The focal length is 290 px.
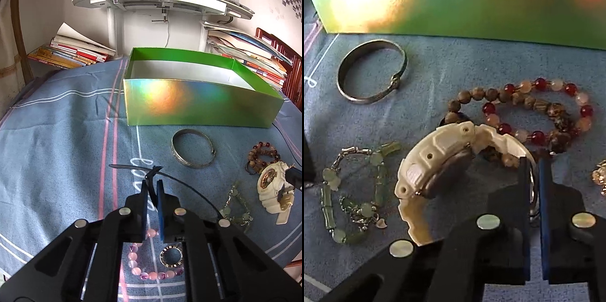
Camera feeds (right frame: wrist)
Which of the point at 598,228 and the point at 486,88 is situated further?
the point at 486,88

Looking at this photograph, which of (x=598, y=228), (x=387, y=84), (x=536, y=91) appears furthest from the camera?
(x=387, y=84)

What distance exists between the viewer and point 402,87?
0.200 metres

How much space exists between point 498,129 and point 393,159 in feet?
0.217

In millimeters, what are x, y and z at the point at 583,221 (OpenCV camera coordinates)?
(35, 22, 75)

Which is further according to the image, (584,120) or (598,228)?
(584,120)

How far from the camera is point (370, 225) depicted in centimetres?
15.4

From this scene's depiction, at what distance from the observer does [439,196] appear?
0.155 meters

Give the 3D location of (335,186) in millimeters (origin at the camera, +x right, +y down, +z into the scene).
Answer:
(-75, 24, 166)

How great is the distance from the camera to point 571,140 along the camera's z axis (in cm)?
15.3

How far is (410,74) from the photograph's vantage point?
0.206 meters

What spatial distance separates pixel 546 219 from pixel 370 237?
0.105 meters

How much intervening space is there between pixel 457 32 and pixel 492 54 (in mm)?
35

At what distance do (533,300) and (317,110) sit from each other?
192 millimetres

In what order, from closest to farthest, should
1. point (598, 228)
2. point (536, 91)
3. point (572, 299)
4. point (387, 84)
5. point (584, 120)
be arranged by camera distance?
point (598, 228) → point (572, 299) → point (584, 120) → point (536, 91) → point (387, 84)

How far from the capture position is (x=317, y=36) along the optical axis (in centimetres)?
26.0

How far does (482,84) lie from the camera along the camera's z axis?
18.7cm

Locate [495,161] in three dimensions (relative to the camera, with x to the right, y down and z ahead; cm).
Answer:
(2.2, 0.6, 15.5)

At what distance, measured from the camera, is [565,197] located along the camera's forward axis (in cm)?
9.0

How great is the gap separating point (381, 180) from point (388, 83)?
7.7 cm

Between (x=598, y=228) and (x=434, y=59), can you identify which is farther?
(x=434, y=59)

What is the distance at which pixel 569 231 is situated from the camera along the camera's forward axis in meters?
0.076

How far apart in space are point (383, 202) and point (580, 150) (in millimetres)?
116
